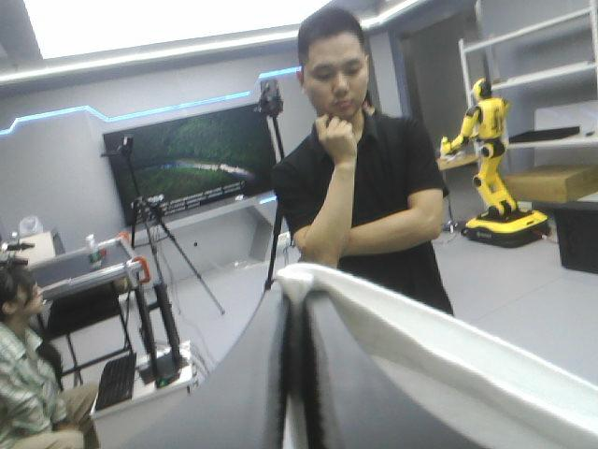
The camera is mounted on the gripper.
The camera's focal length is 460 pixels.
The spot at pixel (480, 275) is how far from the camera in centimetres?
Roughly 359 cm.
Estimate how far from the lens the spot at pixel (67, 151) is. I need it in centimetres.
468 cm or so.
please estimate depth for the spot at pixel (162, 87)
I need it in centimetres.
Maybe 484 cm.
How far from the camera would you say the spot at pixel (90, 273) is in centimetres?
It's roughly 245 cm from the lens.
